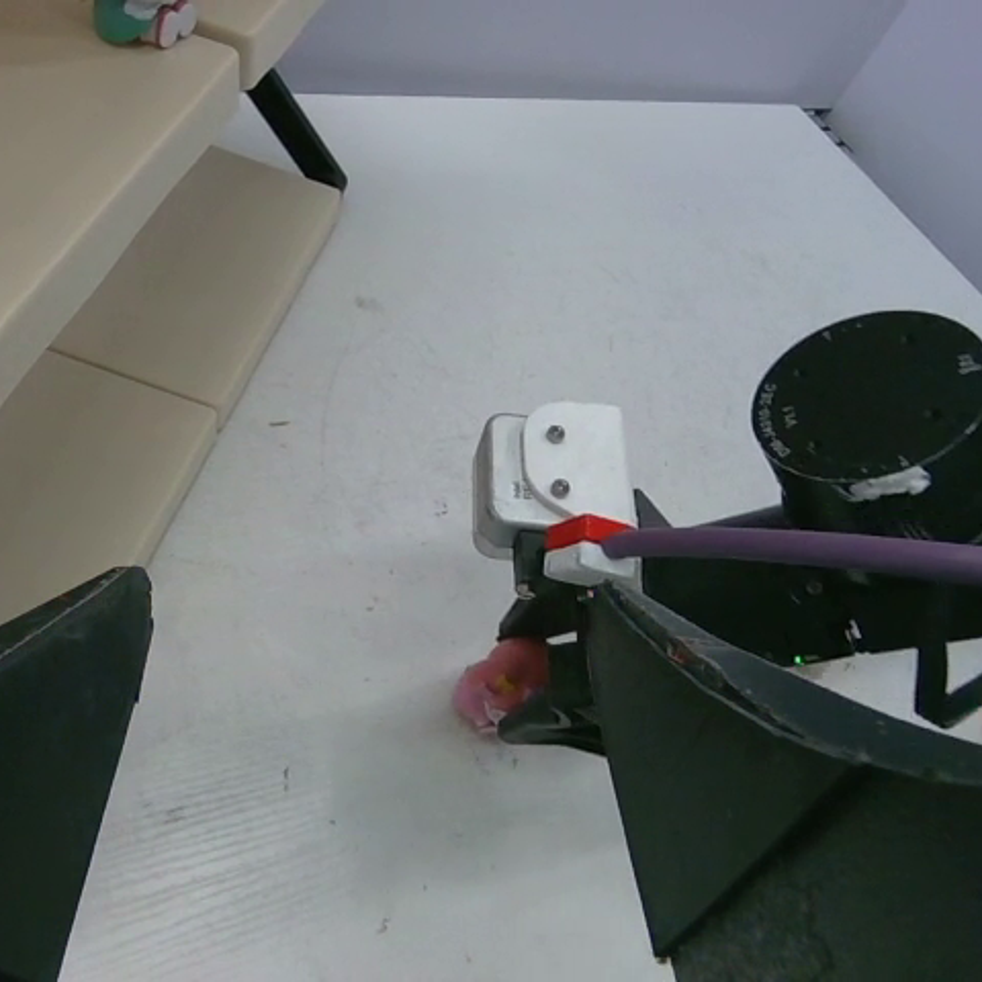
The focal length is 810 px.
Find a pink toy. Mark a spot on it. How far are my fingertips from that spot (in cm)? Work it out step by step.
Where the fingertips would meet: at (365, 593), depth ≈ 14.9 cm
Pink toy: at (508, 676), depth ≈ 36.5 cm
Ahead = object depth - fingertip depth = 36.5 - 14.9 = 21.6 cm
Right of the fingertips ≈ 5.7 cm
Down from the fingertips ≈ 6.3 cm
Total distance = √(ahead² + right² + down²) = √(21.6² + 5.7² + 6.3²) = 23.2 cm
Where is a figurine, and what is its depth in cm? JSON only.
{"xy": [158, 31], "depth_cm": 26.9}
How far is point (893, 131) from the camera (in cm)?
88.5
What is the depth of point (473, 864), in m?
0.372
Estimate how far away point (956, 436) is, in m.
0.192
